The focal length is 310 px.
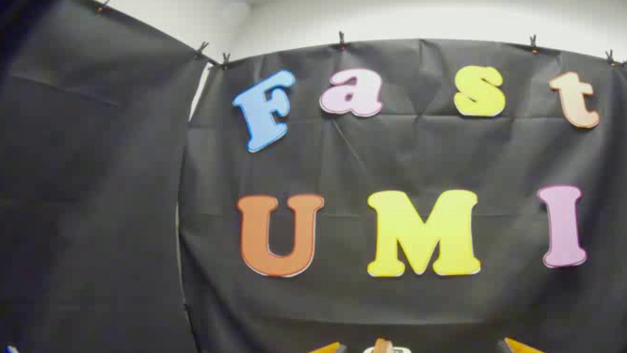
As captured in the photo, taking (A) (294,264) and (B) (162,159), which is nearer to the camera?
(A) (294,264)

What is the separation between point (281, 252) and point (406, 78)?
0.852m

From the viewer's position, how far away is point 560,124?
828 millimetres

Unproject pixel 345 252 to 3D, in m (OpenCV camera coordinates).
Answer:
(0.093, 0.271, 0.937)

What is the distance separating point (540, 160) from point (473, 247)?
419mm

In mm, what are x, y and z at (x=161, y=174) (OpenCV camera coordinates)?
(-630, -37, 1149)

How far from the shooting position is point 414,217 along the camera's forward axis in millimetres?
899

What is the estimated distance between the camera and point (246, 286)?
3.333 feet

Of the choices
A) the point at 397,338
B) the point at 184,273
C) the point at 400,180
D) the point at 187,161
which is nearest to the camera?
the point at 397,338

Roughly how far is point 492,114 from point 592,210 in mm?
522

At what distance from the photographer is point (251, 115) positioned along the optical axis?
1279 mm

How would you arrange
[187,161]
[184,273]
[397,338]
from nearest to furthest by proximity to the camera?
[397,338], [184,273], [187,161]

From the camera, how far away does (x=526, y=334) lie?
2.098 feet

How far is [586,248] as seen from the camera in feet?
2.141

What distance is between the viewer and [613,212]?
25.59 inches

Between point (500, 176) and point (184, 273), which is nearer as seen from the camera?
point (500, 176)

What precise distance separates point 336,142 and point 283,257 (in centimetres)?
48.4

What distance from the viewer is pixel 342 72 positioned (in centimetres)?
120.5

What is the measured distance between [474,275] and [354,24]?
1374 mm

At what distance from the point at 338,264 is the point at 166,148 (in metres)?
0.884

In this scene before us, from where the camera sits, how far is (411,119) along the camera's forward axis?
3.379 feet

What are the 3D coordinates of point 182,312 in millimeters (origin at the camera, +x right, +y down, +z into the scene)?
(-567, 552, 1030)

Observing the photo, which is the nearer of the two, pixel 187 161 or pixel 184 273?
pixel 184 273
